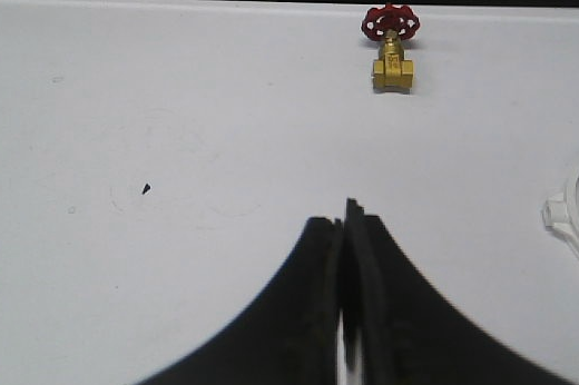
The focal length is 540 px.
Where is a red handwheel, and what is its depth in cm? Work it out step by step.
Pixel: (399, 18)
Endpoints: (362, 23), (417, 20)
Apparent span = √((417 − 362)² + (23 − 20)²) = 55 px
True span ≈ 5.0 cm
Distance from the camera = focal length × true span / apparent span = 540 × 5.0 / 55 = 49.1 cm
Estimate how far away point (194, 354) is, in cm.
6.8
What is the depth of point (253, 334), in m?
0.073
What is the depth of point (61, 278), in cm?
35.8
